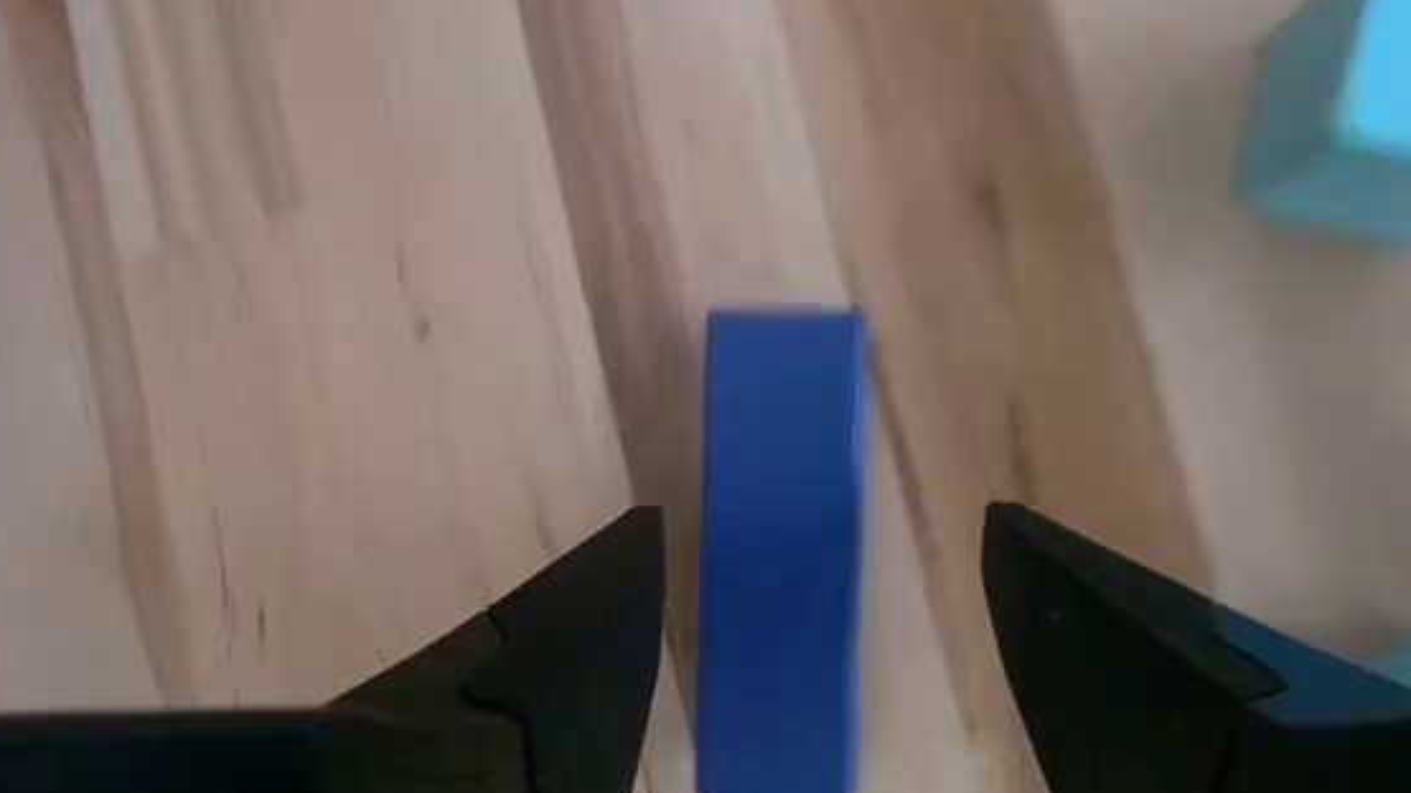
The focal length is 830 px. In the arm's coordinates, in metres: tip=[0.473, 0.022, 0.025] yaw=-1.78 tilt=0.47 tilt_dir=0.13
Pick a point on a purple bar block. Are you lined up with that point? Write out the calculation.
Purple bar block: at (779, 570)
Going straight down, the gripper lands at: (842, 529)
Error right in the picture ≈ -0.009 m
Error up in the picture ≈ -0.006 m
Picture right, in the arm's axes = (cos(yaw), sin(yaw)) = (cos(-1.78), sin(-1.78)) = (-0.208, -0.978)
Picture up, in the arm's axes = (-sin(yaw), cos(yaw)) = (0.978, -0.208)
Move = error right × picture right + error up × picture up = -0.009 × (-0.208, -0.978) + (-0.006) × (0.978, -0.208) = (-0.004, 0.010) m
New position = tip + move = (0.473, 0.022) + (-0.004, 0.010) = (0.469, 0.032) m
Length of the move = √((-0.004)² + 0.010²) = 0.011 m
Lined up (within 0.02 m)? 0.011 < 0.02, so yes
